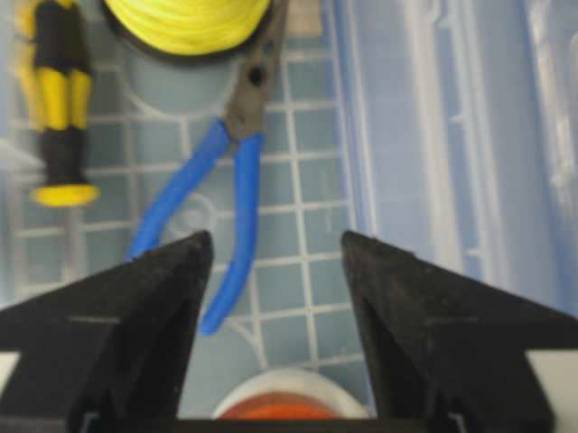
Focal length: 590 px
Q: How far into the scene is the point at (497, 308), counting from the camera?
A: 9.3 cm, roughly.
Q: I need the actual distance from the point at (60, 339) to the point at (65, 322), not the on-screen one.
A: Somewhere around 0.6 cm.
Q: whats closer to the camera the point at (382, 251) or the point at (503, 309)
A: the point at (503, 309)
